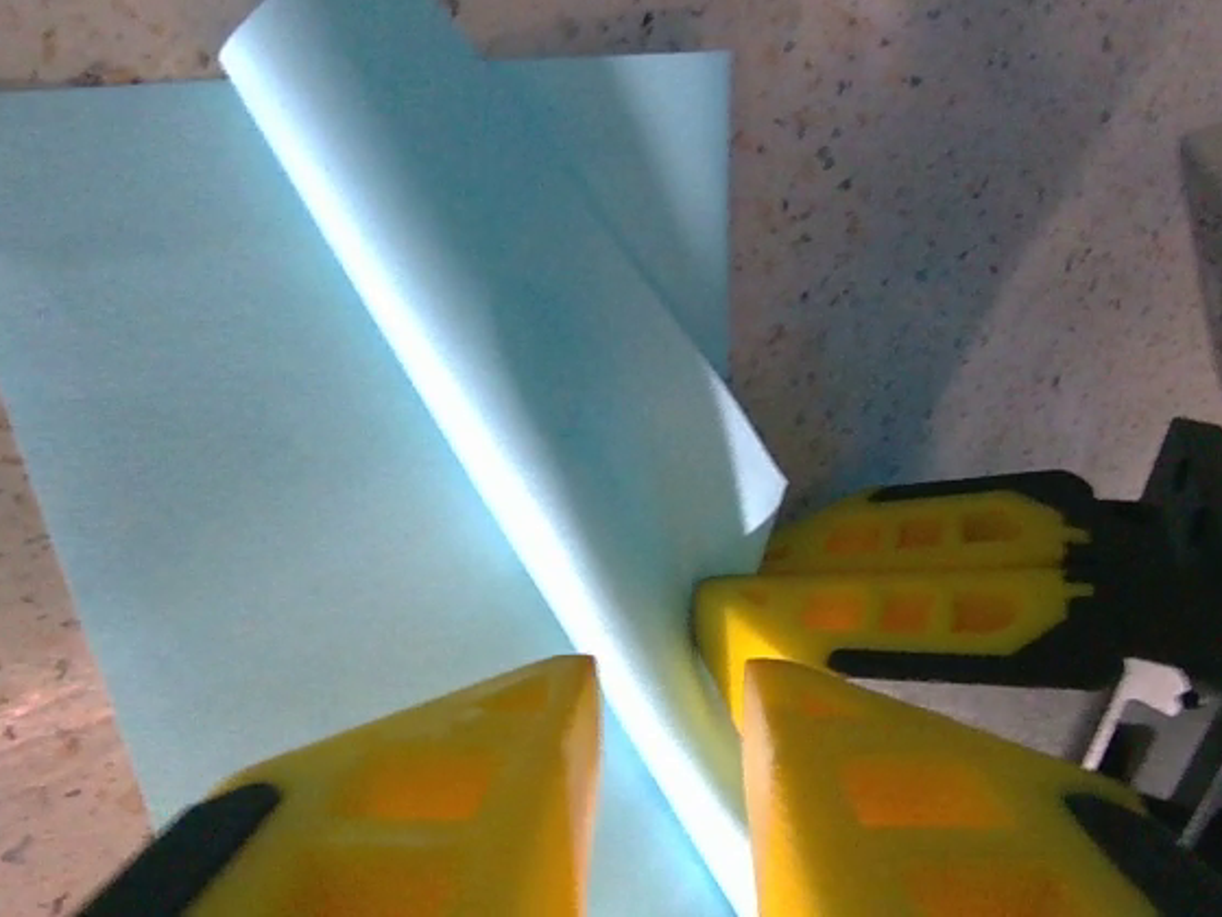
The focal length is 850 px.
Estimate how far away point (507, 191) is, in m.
0.11
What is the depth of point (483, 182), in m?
0.11
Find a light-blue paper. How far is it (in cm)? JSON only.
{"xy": [300, 551], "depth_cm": 11.1}
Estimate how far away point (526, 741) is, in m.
0.07
